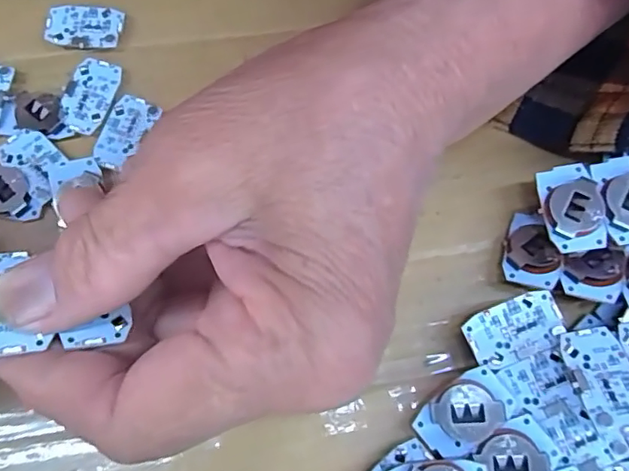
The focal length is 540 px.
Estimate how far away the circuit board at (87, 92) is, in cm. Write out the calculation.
Endpoints: (106, 61), (75, 132)
True size: about 3.0 cm
Size in the image = sqrt((106 - 75)^2 + (132 - 61)^2) = 77 px
Depth = focal length * true size / size in the image = 540 * 3.0 / 77 = 21.0 cm
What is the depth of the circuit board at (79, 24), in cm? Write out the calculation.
Endpoints: (44, 22), (123, 30)
True size: about 3.2 cm
Size in the image = sqrt((123 - 44)^2 + (30 - 22)^2) = 79 px
Depth = focal length * true size / size in the image = 540 * 3.2 / 79 = 21.9 cm
